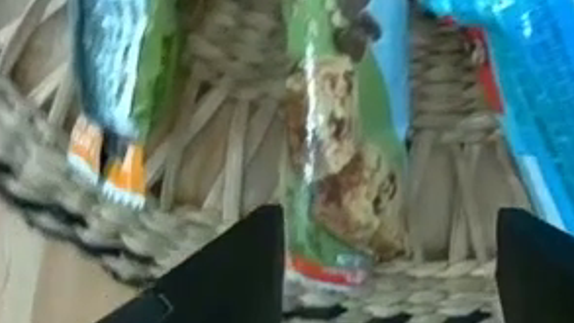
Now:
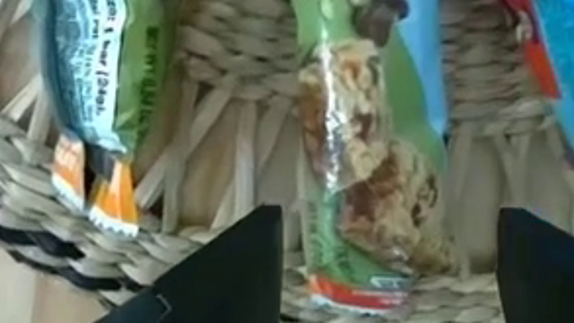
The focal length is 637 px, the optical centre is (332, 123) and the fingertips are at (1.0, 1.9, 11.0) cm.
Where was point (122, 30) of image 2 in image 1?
[142, 36]
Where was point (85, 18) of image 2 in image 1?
[111, 25]
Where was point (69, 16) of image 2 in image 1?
[97, 22]
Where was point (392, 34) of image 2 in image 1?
[366, 53]
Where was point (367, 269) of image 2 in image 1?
[334, 248]
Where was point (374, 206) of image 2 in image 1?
[342, 195]
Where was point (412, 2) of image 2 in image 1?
[384, 27]
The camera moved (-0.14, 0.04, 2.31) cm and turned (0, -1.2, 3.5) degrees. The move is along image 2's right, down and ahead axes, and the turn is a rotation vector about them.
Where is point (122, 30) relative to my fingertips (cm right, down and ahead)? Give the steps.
Same point in image 1: (142, 36)
Lens distortion: small
With the camera's turn undone = (142, 36) rotated by (0, 1.2, -3.5) degrees = (152, 48)
Parallax in x = 152 - 122 = 30 px
Pixels from centre = 152 - 332 = -180 px
Depth = (focal length * move right - pixels from centre * move ahead) / parallax = (637 * (-0.14) - (-180) * 2.31) / 30 = (-89.18 - (-415.8)) / 30 = 326.62 / 30 = 10.9 cm
Right of the camera = (x - centre x) * depth / focal length = (122 - 332) * 10.9 / 637 = -3.6 cm
Down from the camera = (y - centre y) * depth / focal length = (30 - 123) * 10.9 / 637 = -1.6 cm
Offset = (right, down, depth) - fingertips = (-3.6, -1.6, 10.9) - (1.0, 1.9, 11.0) = (-4.6, -3.5, -0.1) cm
Between the fingers? no
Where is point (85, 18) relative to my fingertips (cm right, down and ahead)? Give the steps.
Same point in image 1: (111, 25)
Lens distortion: small
With the camera's turn undone = (111, 25) rotated by (0, 1.2, -3.5) degrees = (120, 39)
Parallax in x = 120 - 85 = 35 px
Pixels from centre = 120 - 332 = -212 px
Depth = (focal length * move right - pixels from centre * move ahead) / parallax = (637 * (-0.14) - (-212) * 2.31) / 35 = (-89.18 - (-489.72)) / 35 = 400.54 / 35 = 11.4 cm
Right of the camera = (x - centre x) * depth / focal length = (85 - 332) * 11.4 / 637 = -4.4 cm
Down from the camera = (y - centre y) * depth / focal length = (18 - 123) * 11.4 / 637 = -1.9 cm
Offset = (right, down, depth) - fingertips = (-4.4, -1.9, 11.4) - (1.0, 1.9, 11.0) = (-5.4, -3.8, 0.4) cm
Between the fingers? no
